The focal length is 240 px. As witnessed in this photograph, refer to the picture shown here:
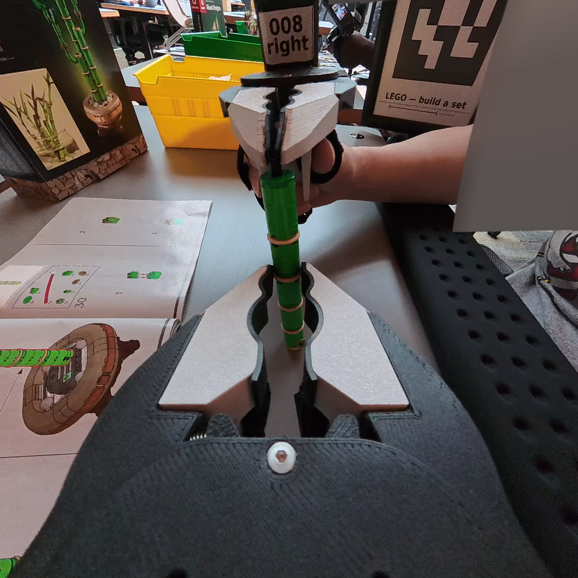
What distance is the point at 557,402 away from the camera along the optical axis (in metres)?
0.163

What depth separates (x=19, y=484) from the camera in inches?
5.17

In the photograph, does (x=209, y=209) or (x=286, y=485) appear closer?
(x=286, y=485)

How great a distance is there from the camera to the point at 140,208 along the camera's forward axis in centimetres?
31.2

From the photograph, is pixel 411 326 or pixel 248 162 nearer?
pixel 248 162

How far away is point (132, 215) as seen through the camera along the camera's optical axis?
0.985 ft

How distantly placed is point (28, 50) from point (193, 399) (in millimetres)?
408

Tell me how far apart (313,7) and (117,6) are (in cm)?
447.7

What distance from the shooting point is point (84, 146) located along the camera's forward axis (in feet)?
1.047

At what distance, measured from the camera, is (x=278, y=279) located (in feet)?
0.462

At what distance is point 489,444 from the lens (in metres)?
0.151

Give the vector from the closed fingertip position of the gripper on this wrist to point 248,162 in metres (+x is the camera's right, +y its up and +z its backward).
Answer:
(-0.032, 0.090, -0.047)

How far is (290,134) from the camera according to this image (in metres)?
0.105

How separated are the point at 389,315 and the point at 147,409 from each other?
21.1cm

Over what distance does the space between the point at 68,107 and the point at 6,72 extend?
5.8 cm

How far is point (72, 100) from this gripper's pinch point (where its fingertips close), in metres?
0.369

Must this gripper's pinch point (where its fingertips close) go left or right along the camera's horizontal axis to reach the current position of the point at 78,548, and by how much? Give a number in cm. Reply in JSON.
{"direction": "left", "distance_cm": 3.4}

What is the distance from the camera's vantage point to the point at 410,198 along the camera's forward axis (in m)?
0.313

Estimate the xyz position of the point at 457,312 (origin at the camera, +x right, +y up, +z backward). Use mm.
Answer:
(148, -21, -214)

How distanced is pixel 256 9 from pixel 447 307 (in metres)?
0.271

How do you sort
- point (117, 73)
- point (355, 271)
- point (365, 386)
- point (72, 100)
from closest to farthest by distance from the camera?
point (365, 386) → point (355, 271) → point (72, 100) → point (117, 73)

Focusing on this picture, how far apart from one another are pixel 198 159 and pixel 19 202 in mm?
243

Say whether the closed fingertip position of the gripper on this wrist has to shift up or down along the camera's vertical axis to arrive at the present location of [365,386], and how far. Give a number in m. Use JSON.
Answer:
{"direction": "down", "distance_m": 0.042}

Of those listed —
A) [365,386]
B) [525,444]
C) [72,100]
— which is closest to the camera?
[365,386]

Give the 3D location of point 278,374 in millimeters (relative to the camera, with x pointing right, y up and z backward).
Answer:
(-8, -65, -183)

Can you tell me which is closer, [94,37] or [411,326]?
[411,326]

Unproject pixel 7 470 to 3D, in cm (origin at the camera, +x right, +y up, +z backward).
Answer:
(-15.6, -10.1, -13.5)
